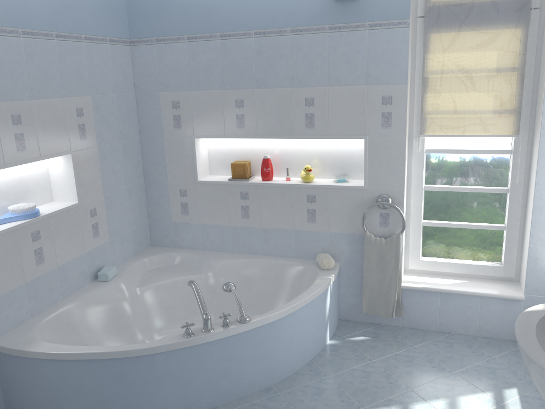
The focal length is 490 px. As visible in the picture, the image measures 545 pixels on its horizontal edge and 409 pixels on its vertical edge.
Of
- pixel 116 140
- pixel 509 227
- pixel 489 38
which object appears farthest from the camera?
pixel 116 140

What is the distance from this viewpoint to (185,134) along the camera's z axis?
11.9 ft

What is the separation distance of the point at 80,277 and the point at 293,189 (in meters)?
1.54

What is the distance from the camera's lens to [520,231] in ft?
10.6

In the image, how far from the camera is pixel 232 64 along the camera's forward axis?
337cm

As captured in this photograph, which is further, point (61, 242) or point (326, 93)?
point (326, 93)

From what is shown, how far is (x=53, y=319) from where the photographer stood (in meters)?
2.86

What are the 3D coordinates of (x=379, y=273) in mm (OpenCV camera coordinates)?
(731, 472, 3337)

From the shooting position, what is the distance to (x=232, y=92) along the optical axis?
3421mm

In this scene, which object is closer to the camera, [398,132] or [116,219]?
[398,132]

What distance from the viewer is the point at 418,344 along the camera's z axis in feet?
10.6

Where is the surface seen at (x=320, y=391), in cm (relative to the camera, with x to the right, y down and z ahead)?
(27, 106, 279)

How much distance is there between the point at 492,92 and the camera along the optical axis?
10.0 ft

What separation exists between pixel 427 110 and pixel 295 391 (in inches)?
76.4

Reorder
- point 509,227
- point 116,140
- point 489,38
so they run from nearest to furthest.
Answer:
1. point 489,38
2. point 509,227
3. point 116,140

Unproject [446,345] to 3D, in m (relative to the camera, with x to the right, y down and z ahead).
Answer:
(1.14, 0.92, 3.20)

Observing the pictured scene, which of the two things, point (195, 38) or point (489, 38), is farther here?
point (195, 38)

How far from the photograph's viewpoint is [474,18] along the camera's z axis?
2.98m

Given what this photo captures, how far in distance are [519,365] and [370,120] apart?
1757mm

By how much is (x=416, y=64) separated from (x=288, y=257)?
1.59 meters

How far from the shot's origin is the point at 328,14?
3.08 m

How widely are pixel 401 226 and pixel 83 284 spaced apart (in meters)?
2.15

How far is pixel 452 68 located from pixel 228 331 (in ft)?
6.94
